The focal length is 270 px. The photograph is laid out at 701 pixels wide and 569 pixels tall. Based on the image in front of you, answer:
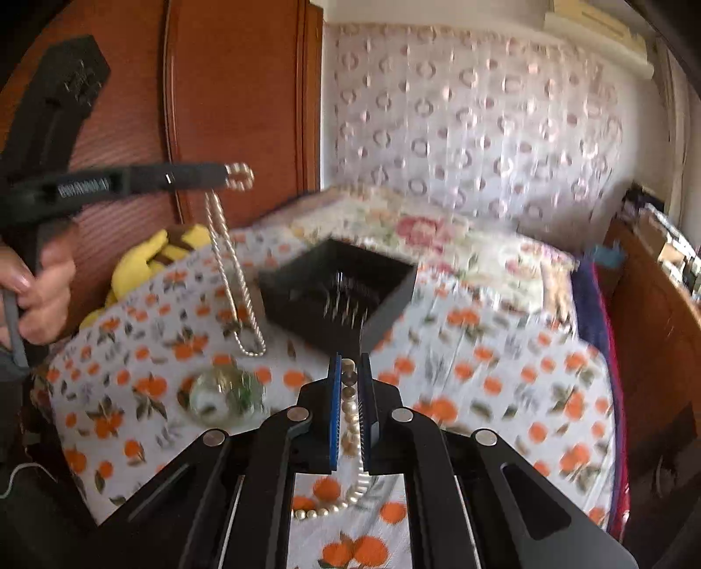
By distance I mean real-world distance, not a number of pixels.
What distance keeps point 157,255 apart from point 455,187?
198.1 centimetres

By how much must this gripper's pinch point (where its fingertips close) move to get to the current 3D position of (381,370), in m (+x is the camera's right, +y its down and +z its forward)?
(0.031, 0.037, 0.128)

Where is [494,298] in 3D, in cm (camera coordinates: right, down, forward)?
(46.2, 0.9, 76.9)

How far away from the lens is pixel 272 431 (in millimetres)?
70

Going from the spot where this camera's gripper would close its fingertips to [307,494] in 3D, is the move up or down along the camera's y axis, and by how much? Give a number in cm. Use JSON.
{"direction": "down", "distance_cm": 11.2}

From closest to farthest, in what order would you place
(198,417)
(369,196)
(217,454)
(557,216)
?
(217,454)
(198,417)
(369,196)
(557,216)

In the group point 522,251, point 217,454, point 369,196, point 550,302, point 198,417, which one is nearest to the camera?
point 217,454

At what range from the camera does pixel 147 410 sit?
19.6 cm

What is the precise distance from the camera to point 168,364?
24.4 centimetres

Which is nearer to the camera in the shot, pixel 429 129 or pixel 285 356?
pixel 285 356

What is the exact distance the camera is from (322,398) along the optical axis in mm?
90

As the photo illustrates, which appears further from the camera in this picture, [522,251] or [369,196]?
[369,196]

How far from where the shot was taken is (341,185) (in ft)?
4.796

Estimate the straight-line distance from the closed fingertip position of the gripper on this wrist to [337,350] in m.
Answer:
0.127

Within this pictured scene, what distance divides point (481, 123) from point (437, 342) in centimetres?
193.3

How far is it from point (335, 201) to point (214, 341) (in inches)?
44.00

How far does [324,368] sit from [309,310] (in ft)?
0.200

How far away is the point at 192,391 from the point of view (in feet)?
0.726

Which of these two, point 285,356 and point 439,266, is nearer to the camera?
point 285,356

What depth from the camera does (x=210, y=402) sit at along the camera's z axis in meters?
0.217

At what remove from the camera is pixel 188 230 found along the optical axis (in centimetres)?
61.4

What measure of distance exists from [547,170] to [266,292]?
2063 mm

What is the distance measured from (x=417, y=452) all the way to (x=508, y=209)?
2157mm

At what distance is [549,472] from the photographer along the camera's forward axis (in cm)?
15.1

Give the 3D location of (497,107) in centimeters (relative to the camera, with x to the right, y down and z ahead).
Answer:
(103.3, -131.5, 133.0)

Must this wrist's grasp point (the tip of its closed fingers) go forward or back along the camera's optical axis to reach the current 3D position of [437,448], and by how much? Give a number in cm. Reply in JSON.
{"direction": "back", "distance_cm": 6.7}

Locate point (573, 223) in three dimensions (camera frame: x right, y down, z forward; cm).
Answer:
(167.0, -53.9, 143.4)
